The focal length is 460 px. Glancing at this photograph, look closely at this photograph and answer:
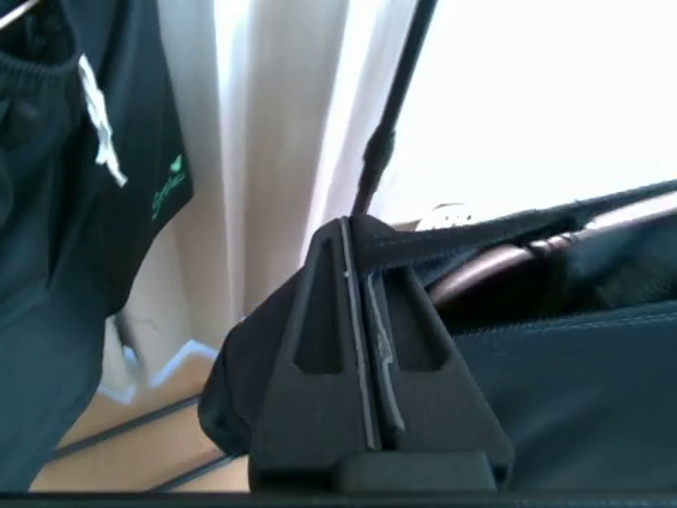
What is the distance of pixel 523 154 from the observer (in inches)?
47.67

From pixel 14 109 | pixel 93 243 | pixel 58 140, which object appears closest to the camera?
pixel 14 109

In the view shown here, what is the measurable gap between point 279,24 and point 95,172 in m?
0.359

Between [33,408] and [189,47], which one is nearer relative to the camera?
[33,408]

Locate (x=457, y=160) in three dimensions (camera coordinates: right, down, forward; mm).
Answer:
(285, -226, 1119)

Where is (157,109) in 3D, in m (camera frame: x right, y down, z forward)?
(-0.214, -0.171, 0.530)

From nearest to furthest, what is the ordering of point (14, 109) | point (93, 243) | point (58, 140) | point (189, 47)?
1. point (14, 109)
2. point (58, 140)
3. point (93, 243)
4. point (189, 47)

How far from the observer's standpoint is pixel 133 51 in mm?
440

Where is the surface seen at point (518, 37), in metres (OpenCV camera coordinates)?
(0.331, -0.400, 0.858)

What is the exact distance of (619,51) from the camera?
1011 mm

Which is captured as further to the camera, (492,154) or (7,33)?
(492,154)

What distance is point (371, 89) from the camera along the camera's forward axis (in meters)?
0.838

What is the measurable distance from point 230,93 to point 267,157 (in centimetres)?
18.7

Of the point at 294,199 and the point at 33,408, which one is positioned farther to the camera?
the point at 294,199

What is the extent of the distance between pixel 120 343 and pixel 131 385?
0.201 m

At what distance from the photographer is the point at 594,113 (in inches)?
45.22

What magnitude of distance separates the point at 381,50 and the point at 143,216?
0.480 m

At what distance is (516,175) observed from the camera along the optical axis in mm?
1289

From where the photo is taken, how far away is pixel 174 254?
0.933 metres

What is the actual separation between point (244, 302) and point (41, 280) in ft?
2.705

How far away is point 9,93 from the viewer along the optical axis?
0.928 feet

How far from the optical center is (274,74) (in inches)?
27.50

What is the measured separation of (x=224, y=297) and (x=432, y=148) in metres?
0.586
